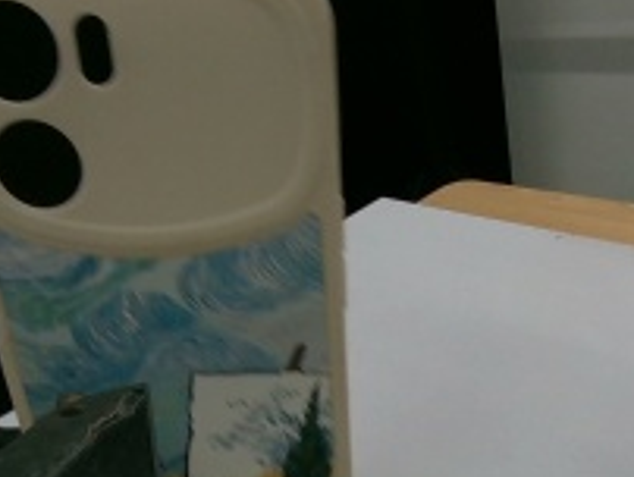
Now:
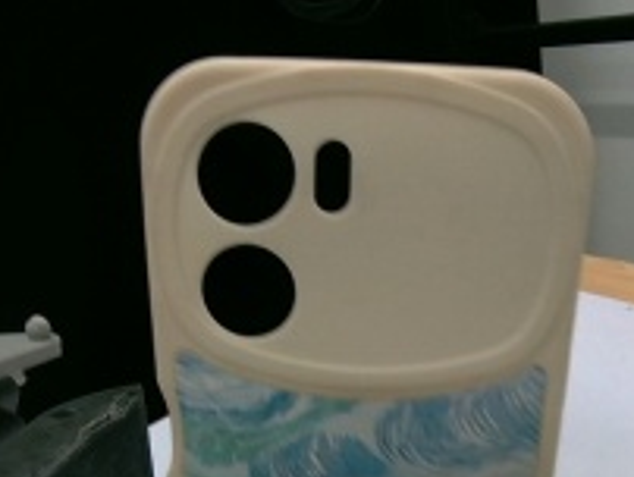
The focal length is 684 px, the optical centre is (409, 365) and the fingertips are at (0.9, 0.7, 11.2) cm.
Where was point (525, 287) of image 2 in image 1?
[288, 143]
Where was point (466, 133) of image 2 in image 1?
out of view
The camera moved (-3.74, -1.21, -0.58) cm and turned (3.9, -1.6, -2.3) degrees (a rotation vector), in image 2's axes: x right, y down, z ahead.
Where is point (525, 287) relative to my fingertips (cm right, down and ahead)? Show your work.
In image 1: (288, 143)
Lens distortion: small
Without the rotation = (288, 143) rotated by (-3.9, 1.6, 2.3) degrees = (318, 190)
Shift in x = 318 - 525 = -207 px
Pixels from centre = 318 - 409 = -91 px
Depth = (focal length × move right - pixels from centre × move ahead) / shift = (684 × (-3.74) - (-91) × (-0.58)) / (-207) = (-2558.16 - 52.78) / (-207) = -2610.94 / (-207) = 12.6 cm
Right of the camera = (x - centre x) × depth / focal length = (525 - 409) × 12.6 / 684 = 2.1 cm
Down from the camera = (y - centre y) × depth / focal length = (287 - 365) × 12.6 / 684 = -1.4 cm
Offset = (right, down, depth) - fingertips = (2.1, -1.4, 12.6) - (0.9, 0.7, 11.2) = (1.2, -2.1, 1.4) cm
Is that point where the fingertips would close? no
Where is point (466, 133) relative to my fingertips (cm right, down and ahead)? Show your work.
In image 1: out of view, so can't triangulate
Depth by eye ≈ 11.6 cm
Right of the camera = (x - centre x) × depth / focal length = (466 - 409) × 11.6 / 684 = 1.0 cm
Down from the camera = (y - centre y) × depth / focal length = (133 - 365) × 11.6 / 684 = -3.9 cm
Offset = (right, down, depth) - fingertips = (1.0, -3.9, 11.6) - (0.9, 0.7, 11.2) = (0.1, -4.6, 0.4) cm
Is that point where the fingertips would close? no
